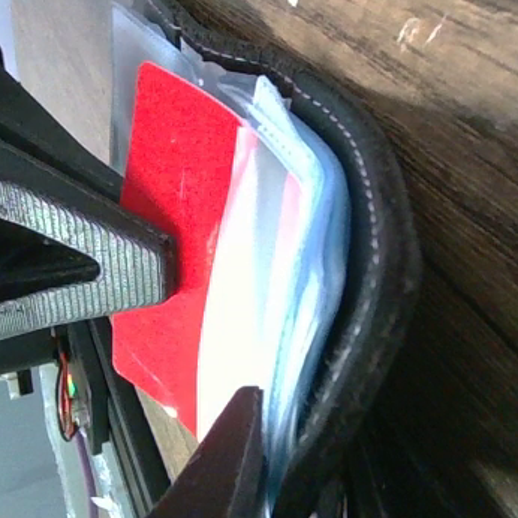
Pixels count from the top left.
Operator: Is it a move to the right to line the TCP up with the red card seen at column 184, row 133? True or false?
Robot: False
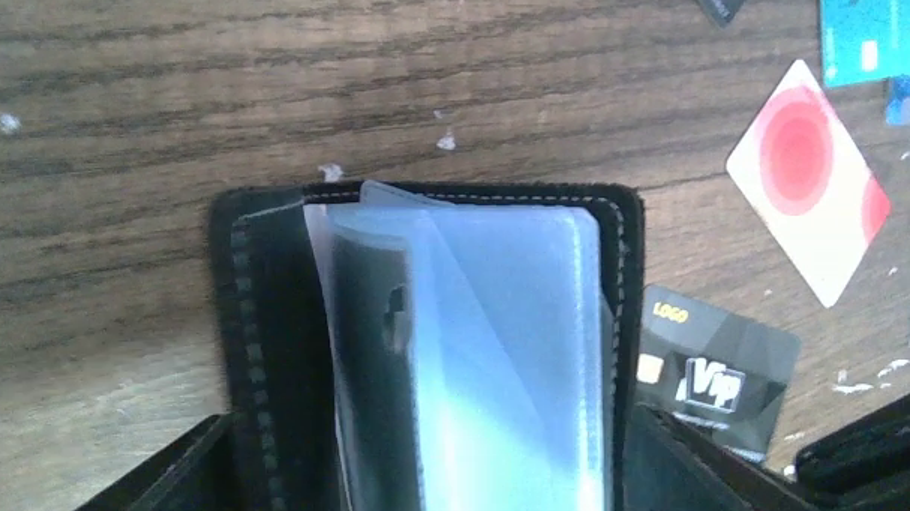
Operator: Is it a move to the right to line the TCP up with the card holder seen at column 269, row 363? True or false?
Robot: False
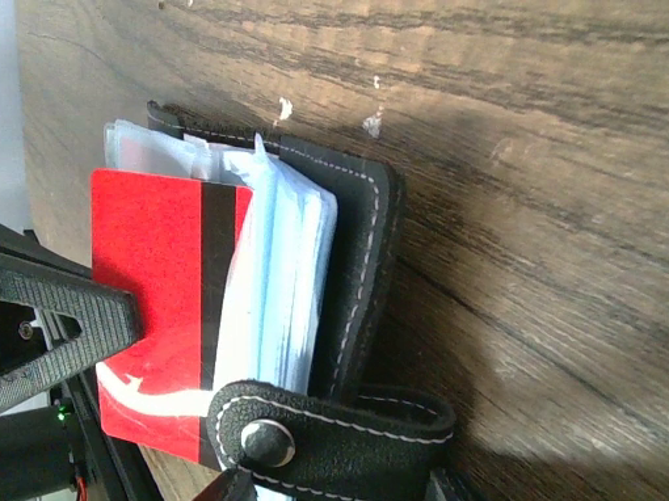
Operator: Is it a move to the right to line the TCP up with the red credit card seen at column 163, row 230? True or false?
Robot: False
